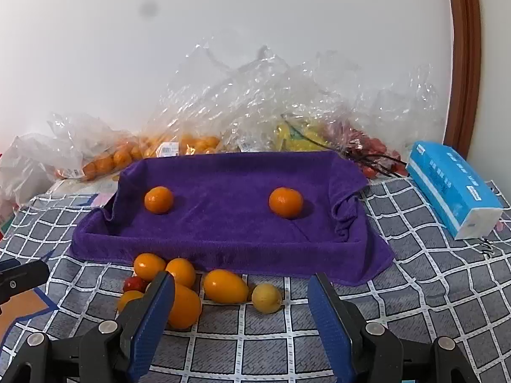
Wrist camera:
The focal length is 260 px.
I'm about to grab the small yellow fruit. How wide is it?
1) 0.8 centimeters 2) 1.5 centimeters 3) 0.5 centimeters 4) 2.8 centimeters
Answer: 4)
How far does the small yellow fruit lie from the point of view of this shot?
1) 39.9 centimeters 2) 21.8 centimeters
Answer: 2)
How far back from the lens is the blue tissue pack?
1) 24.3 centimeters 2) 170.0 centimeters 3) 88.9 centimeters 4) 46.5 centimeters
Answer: 1)
